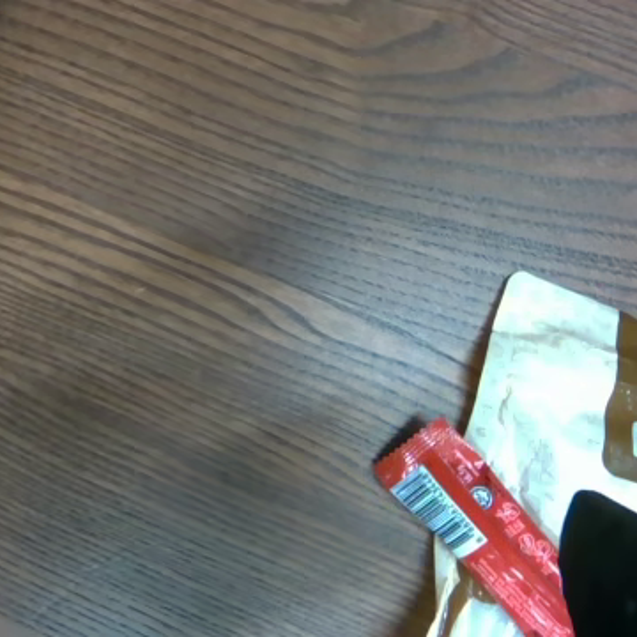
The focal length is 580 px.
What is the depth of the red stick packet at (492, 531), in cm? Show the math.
Real size ~ 2.7 cm
Edge pixels: (463, 559), (519, 506)
Size in pixels = sqrt((519 - 463)**2 + (559 - 506)**2) = 77 px
Depth = focal length * real size / size in pixels = 580 * 2.7 / 77 = 20.3 cm
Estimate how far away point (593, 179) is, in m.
0.224
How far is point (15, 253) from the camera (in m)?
0.228
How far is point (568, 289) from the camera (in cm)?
22.1
